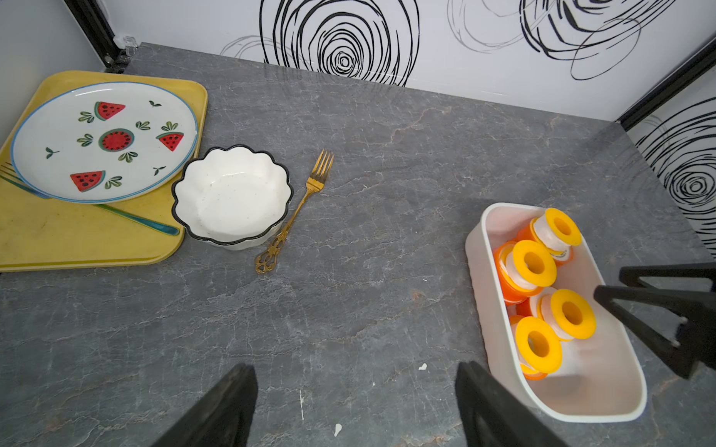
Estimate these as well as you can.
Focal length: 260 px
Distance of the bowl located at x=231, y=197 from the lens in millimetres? 357 mm.
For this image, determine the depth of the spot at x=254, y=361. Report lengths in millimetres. 282 mm.
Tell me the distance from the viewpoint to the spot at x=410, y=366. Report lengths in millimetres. 312 mm.
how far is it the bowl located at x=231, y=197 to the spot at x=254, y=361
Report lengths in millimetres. 200 mm.
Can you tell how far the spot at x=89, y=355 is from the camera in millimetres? 257 mm.
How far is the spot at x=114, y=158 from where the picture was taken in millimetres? 348 mm.
